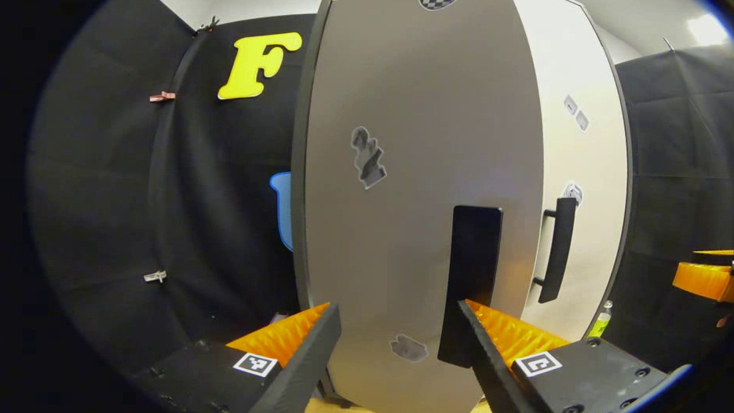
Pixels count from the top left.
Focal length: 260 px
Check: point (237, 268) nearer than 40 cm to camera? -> no
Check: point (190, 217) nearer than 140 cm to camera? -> yes
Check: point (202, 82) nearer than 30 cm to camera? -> no
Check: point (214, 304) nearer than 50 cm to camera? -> no
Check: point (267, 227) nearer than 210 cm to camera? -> yes
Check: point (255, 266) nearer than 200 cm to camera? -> yes
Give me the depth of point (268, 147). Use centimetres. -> 83.5 cm
